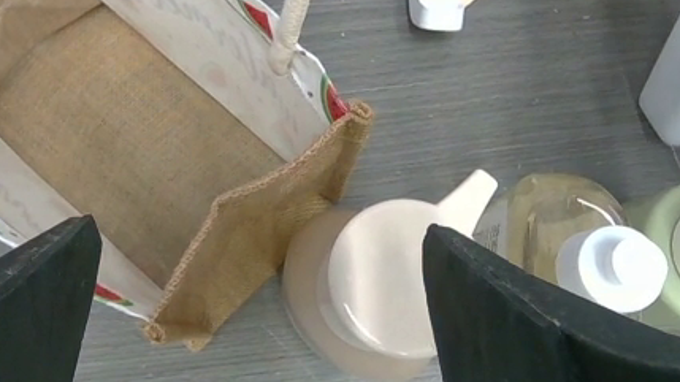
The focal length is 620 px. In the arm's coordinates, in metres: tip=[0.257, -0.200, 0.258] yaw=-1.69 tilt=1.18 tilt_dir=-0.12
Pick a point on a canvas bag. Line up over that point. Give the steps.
Canvas bag: at (62, 53)
Where the gripper would land: (258, 308)
Error right in the picture: about -0.135 m
Error up in the picture: about 0.168 m
Picture right, in the arm's axes = (cos(yaw), sin(yaw)) = (cos(-1.69), sin(-1.69)) = (-0.119, -0.993)
Picture up, in the arm's axes = (-sin(yaw), cos(yaw)) = (0.993, -0.119)
Move = error right * picture right + error up * picture up = -0.135 * (-0.119, -0.993) + 0.168 * (0.993, -0.119) = (0.183, 0.114) m
Goal = tip + move = (0.257, -0.200) + (0.183, 0.114) = (0.440, -0.086) m
Distance to move = sqrt(0.183^2 + 0.114^2) = 0.216 m
Already lined up (within 0.02 m)? 0.216 >= 0.02, so no
